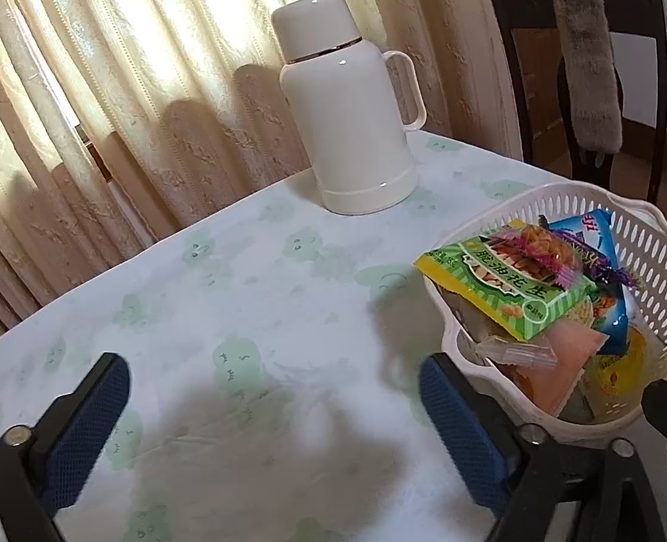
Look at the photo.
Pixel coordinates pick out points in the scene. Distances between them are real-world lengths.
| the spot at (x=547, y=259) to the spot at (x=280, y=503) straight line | 20 cm |
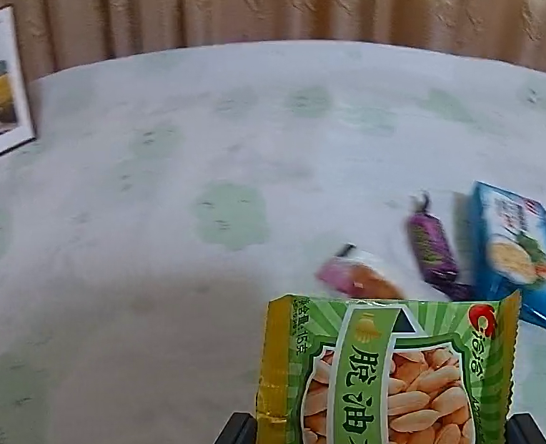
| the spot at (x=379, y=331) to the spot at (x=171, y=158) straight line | 24 cm |
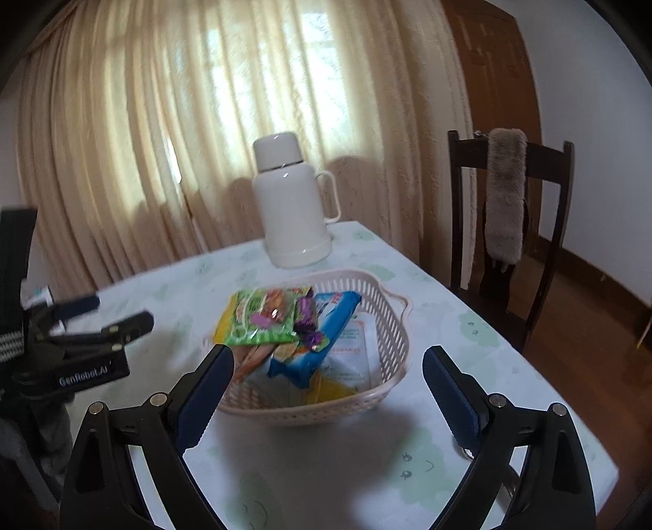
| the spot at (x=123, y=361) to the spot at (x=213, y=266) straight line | 46 cm |
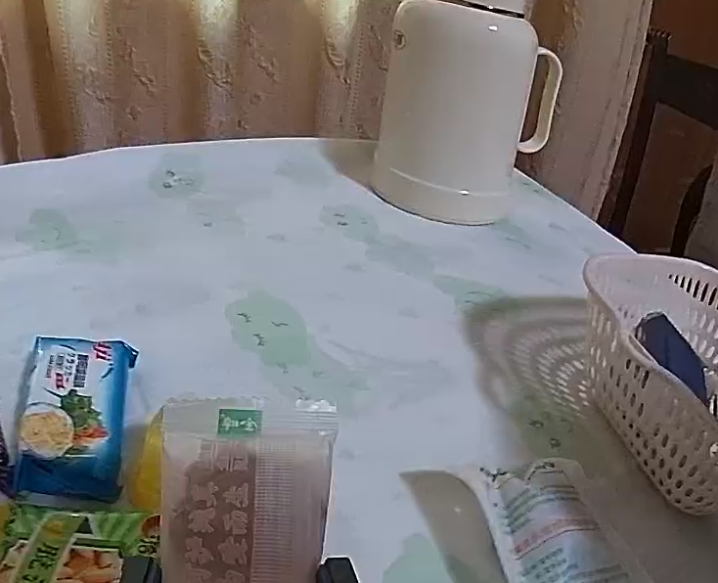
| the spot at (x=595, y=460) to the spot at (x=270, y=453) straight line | 23 cm |
